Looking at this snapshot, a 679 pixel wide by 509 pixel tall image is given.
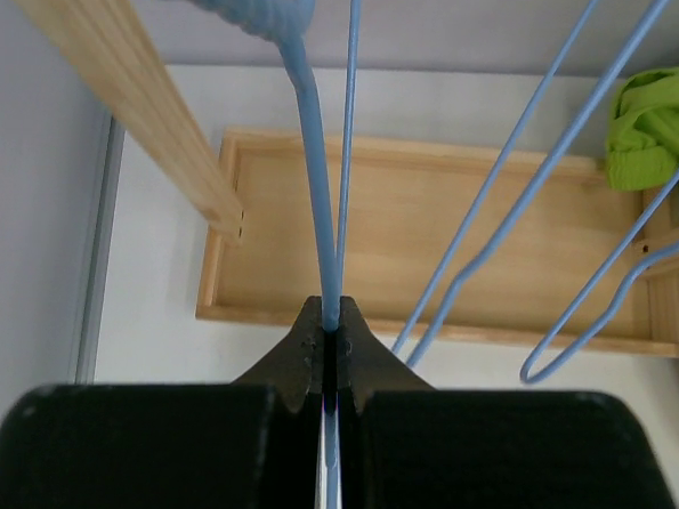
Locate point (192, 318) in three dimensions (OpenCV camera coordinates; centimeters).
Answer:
(-18.4, 8.0, 55.5)

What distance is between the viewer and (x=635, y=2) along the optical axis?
509 mm

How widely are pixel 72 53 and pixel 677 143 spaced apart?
1.874 feet

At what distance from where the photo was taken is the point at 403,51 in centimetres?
60.2

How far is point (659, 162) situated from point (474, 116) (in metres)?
0.23

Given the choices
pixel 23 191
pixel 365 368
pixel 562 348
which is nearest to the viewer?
pixel 365 368

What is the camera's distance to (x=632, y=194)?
59.5 cm

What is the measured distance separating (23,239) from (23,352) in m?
0.13

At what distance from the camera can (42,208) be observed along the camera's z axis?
0.52 metres

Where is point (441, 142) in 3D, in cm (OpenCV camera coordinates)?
(14.0, -15.6, 61.3)

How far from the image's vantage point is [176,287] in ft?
1.84

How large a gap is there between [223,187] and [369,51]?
30.7 centimetres

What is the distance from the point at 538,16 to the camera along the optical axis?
534 millimetres

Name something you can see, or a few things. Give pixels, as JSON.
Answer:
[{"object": "bare blue hanger", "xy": [312, 112]}]

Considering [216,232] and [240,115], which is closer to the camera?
[216,232]

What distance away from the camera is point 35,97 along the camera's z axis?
0.51 metres

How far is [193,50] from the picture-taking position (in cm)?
61.0
